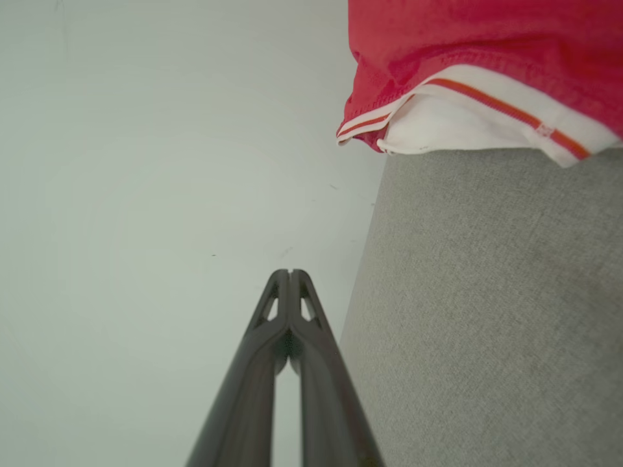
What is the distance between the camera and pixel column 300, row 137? 40.8 centimetres.
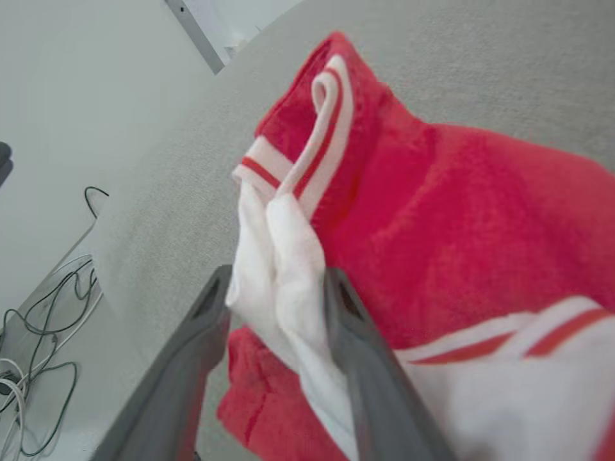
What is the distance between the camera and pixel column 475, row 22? 22.1 centimetres.
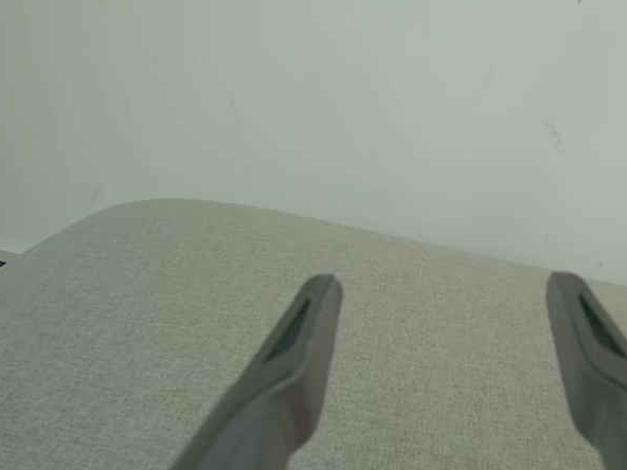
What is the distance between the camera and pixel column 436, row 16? 61.4 centimetres.
